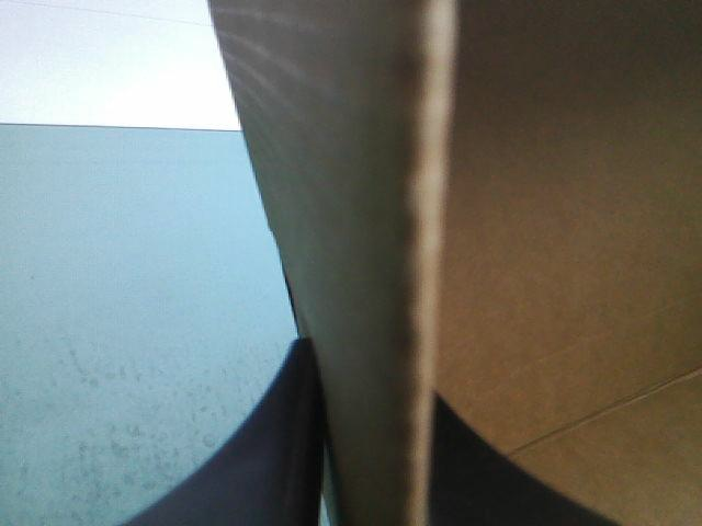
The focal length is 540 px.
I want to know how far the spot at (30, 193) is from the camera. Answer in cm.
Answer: 48.1
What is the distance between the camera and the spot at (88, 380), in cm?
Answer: 39.1
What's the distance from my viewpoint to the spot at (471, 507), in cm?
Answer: 6.0
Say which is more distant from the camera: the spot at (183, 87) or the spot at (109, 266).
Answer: spot at (183, 87)
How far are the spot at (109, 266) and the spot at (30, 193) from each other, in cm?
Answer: 10.2
